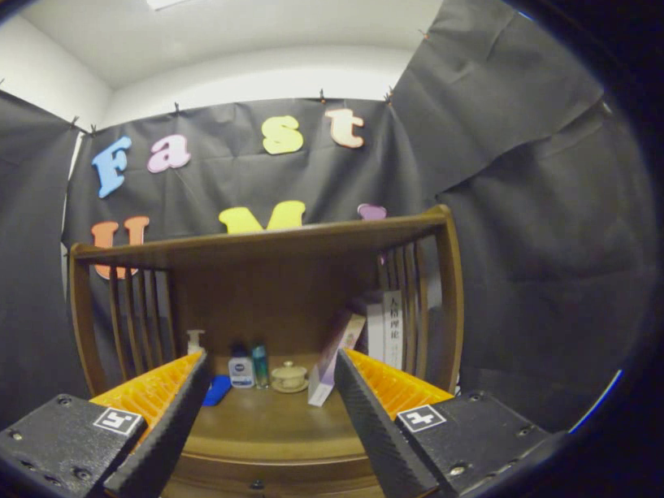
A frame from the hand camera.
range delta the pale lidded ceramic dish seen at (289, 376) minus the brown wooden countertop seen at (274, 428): 16 cm.
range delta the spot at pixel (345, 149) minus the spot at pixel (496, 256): 37 cm.
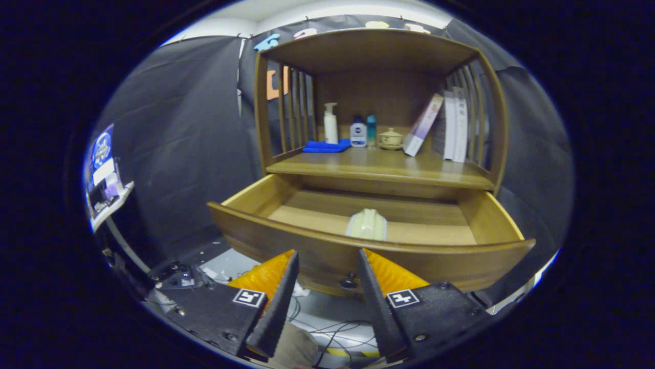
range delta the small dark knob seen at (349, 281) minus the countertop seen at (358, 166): -21 cm.
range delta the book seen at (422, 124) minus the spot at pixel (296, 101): -10 cm.
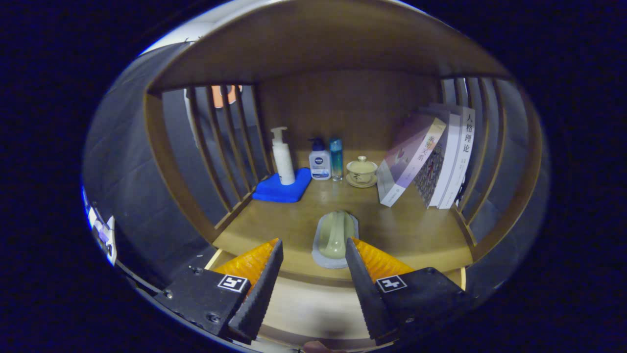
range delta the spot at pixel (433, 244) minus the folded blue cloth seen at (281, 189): -21 cm.
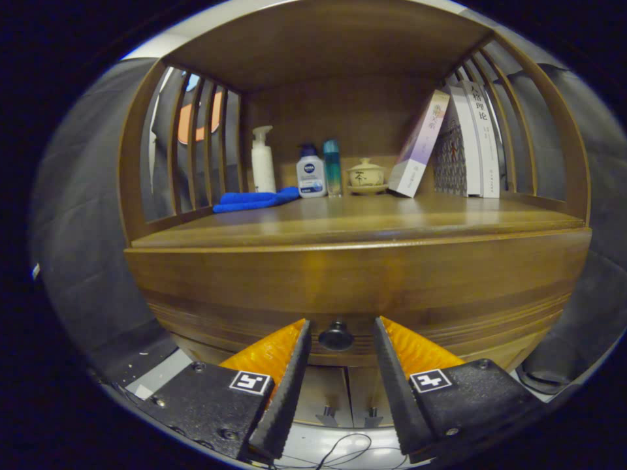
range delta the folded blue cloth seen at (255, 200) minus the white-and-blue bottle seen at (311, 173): -7 cm.
